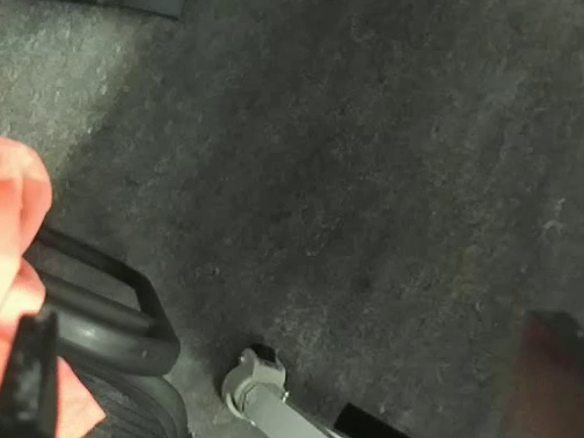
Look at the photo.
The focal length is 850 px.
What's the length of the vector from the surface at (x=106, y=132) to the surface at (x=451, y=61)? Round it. around 0.6m
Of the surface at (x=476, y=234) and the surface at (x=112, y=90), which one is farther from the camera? the surface at (x=476, y=234)
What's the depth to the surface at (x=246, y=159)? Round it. around 1.3m
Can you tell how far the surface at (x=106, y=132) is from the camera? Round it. around 1.3m
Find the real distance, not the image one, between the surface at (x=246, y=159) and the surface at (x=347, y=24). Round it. around 0.3m
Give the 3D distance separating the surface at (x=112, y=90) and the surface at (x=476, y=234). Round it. around 0.6m
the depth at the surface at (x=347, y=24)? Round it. around 1.4m
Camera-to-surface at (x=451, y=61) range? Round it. around 1.4m
